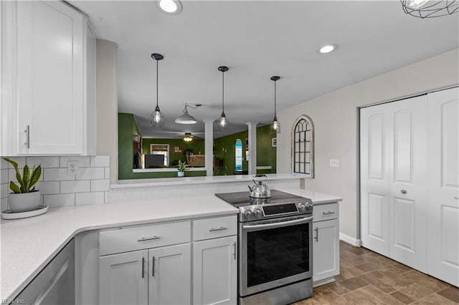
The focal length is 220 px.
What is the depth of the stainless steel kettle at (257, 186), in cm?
210.9
